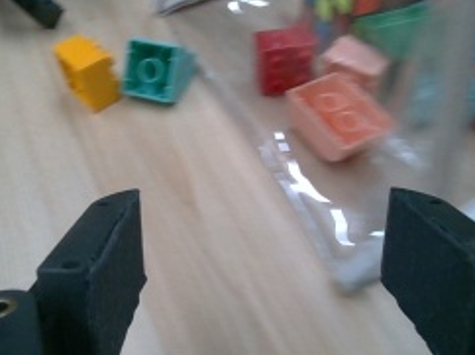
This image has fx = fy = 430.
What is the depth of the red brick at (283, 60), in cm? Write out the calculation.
Real size ≈ 3.1 cm
Endpoints: (257, 65), (313, 55)
Size in pixels = √((313 - 257)² + (65 - 55)²) = 57 px
Depth = focal length × real size / size in pixels = 430 × 3.1 / 57 = 23.4 cm
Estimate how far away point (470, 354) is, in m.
0.072
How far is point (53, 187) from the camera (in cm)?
22.2
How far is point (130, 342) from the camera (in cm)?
17.2
